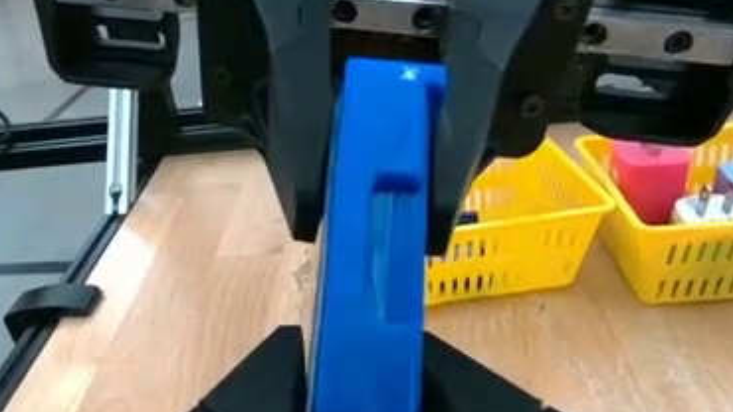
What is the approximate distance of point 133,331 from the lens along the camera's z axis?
367 millimetres

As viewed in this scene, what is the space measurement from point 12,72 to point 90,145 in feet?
10.93

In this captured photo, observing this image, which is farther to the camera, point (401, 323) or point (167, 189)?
point (167, 189)

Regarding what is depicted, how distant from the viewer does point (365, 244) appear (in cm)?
9.0

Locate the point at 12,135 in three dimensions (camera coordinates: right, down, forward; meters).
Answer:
(-0.362, -0.073, 0.620)

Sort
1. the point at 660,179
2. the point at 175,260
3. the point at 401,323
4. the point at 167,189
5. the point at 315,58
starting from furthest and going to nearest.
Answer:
the point at 167,189, the point at 175,260, the point at 660,179, the point at 315,58, the point at 401,323

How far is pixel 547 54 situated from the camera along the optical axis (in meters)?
0.15

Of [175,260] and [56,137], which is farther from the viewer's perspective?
[56,137]

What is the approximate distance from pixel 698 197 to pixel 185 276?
11.80 inches

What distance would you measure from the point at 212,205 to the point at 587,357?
0.973 feet

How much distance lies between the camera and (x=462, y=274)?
357 mm

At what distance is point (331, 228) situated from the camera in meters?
0.09

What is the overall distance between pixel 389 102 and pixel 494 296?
0.959 feet

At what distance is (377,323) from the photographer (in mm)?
85

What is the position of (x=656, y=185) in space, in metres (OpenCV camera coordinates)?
(0.152, -0.010, 0.364)

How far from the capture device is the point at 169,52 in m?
0.18

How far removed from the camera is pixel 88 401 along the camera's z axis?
0.32m

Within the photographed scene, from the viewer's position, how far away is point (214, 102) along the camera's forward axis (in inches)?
6.34

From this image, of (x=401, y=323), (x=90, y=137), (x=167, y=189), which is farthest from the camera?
(x=90, y=137)

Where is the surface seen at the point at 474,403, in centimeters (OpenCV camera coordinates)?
(1.2, 2.3, 7.6)

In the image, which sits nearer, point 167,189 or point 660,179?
point 660,179

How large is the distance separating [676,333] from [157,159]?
1.445 ft

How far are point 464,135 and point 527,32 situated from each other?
48 mm
